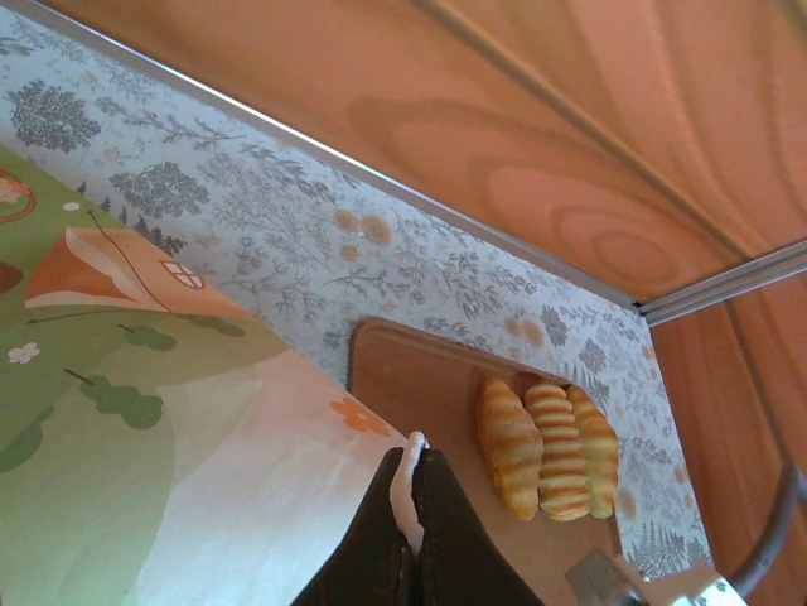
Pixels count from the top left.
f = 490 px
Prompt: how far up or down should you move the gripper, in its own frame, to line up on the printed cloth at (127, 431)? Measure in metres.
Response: down 0.086

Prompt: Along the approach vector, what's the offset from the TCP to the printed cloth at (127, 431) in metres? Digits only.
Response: 0.108

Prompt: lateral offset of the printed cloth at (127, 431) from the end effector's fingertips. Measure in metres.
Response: left 0.134

